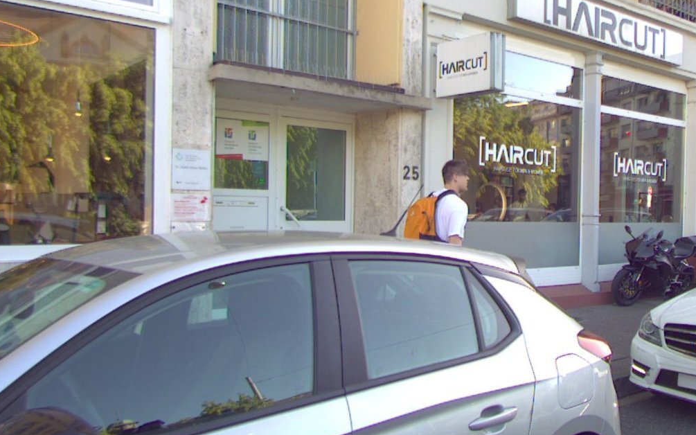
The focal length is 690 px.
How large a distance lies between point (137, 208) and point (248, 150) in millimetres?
1276

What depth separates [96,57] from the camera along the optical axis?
8.53 metres

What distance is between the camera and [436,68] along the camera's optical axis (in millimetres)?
7981

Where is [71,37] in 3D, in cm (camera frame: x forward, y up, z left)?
(951, 226, 356)

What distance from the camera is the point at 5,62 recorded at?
12.5m

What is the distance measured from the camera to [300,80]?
22.1 ft

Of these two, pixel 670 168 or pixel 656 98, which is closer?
pixel 670 168

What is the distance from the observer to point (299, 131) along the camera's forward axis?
9586 millimetres

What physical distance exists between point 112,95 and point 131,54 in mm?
728

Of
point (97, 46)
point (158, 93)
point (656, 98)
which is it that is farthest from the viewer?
point (656, 98)

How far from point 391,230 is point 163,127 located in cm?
393

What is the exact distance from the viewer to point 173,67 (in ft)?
20.6

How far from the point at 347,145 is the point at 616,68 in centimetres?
481

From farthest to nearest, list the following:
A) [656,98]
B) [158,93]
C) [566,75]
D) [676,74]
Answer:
[656,98]
[676,74]
[566,75]
[158,93]

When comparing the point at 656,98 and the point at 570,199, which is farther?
the point at 656,98

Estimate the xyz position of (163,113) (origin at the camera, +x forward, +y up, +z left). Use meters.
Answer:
(6.29, 0.88, 1.60)

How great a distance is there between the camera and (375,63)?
8043 mm

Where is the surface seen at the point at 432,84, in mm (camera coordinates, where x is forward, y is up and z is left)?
(7959, 1492, -993)

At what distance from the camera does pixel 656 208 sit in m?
13.1

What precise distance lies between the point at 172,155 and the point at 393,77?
2.68 meters

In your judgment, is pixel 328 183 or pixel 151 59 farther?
pixel 328 183

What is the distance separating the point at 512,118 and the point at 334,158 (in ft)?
27.2

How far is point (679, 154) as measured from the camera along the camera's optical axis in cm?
1164
